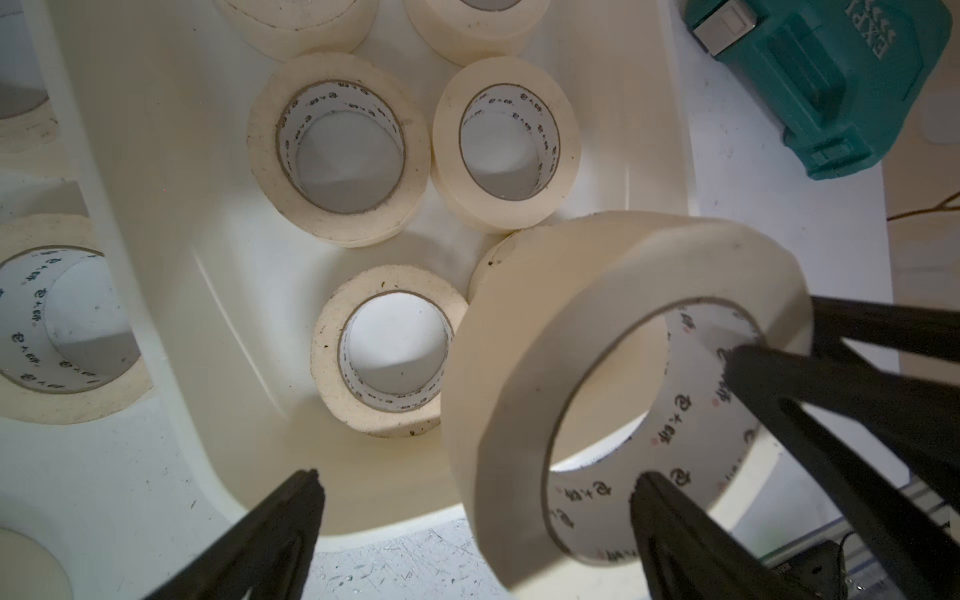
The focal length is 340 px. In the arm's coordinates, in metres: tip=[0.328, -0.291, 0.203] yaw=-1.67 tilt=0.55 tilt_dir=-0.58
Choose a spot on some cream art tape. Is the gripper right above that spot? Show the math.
Cream art tape: at (504, 201)
Where the gripper would land: (478, 488)
Error right in the image: about 0.059 m
Error up in the image: about 0.120 m
Image right, in the arm's axes = (cos(yaw), sin(yaw)) = (cos(-1.67), sin(-1.67)) = (-0.099, -0.995)
Image up, in the arm's axes = (-sin(yaw), cos(yaw)) = (0.995, -0.099)
Move = error right * image right + error up * image up = 0.059 * (-0.099, -0.995) + 0.120 * (0.995, -0.099) = (0.114, -0.071) m
Goal = tip + move = (0.328, -0.291) + (0.114, -0.071) = (0.442, -0.362) m
Distance to move = sqrt(0.114^2 + (-0.071)^2) = 0.134 m
Lined up (within 0.02 m)? 0.134 >= 0.02, so no
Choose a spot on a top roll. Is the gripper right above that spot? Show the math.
Top roll: at (471, 30)
Where the gripper would land: (478, 488)
Error right in the image: about 0.033 m, after correcting for the viewing angle (in raw pixels, the point is left of the landing spot)
Error up in the image: about 0.231 m
Image right, in the arm's axes = (cos(yaw), sin(yaw)) = (cos(-1.67), sin(-1.67)) = (-0.099, -0.995)
Image up, in the arm's axes = (-sin(yaw), cos(yaw)) = (0.995, -0.099)
Move = error right * image right + error up * image up = 0.033 * (-0.099, -0.995) + 0.231 * (0.995, -0.099) = (0.227, -0.056) m
Goal = tip + move = (0.328, -0.291) + (0.227, -0.056) = (0.555, -0.347) m
Distance to move = sqrt(0.227^2 + (-0.056)^2) = 0.234 m
Lined up (within 0.02 m)? 0.234 >= 0.02, so no
